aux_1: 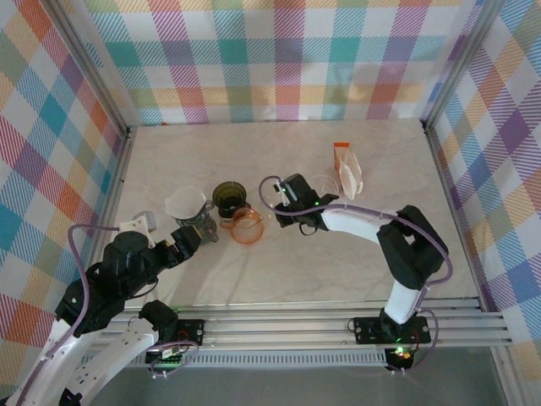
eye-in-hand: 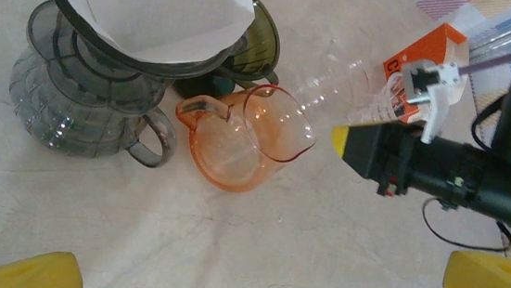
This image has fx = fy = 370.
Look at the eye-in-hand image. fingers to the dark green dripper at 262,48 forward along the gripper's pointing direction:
12 in
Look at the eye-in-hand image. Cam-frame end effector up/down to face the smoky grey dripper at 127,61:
up
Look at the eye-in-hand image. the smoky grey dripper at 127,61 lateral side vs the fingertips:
left
